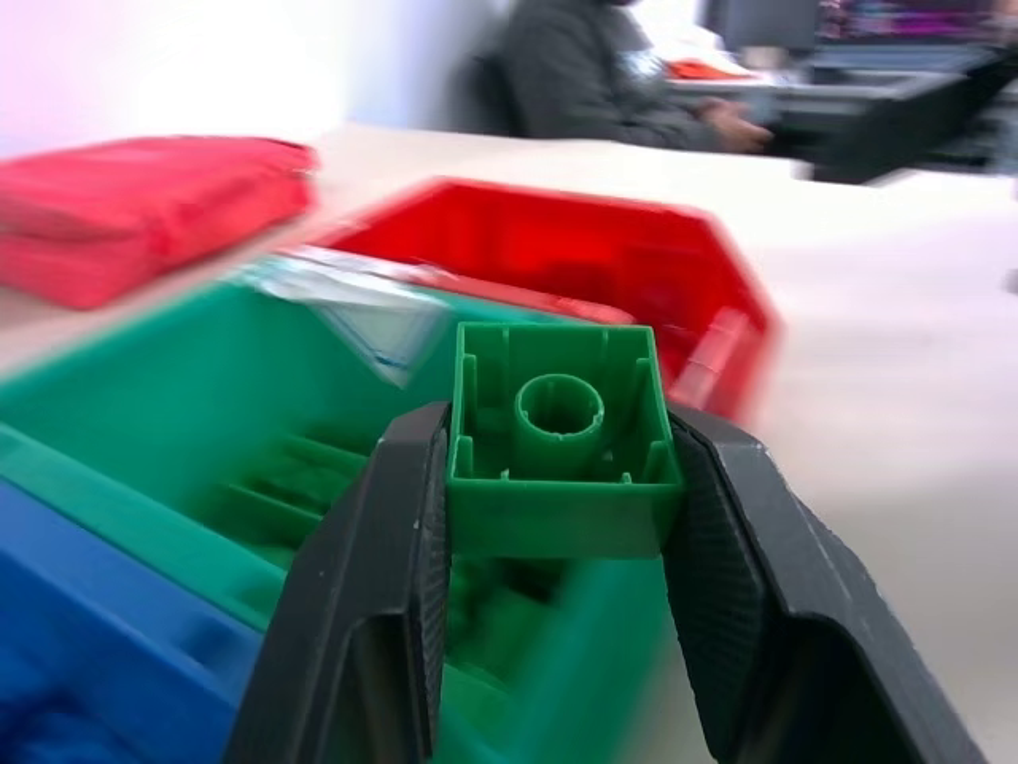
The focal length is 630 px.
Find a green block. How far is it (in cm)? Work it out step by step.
Pixel: (563, 468)
Edges: (563, 555), (567, 326)
Span in pixels = sqrt((567 - 563)**2 + (555 - 326)**2) = 229 px
Real span ~ 3.6 cm
Depth = focal length * real span / span in pixels = 630 * 3.6 / 229 = 9.9 cm
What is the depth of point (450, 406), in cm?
9.6
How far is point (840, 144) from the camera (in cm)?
21.8
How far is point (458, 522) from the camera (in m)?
0.09
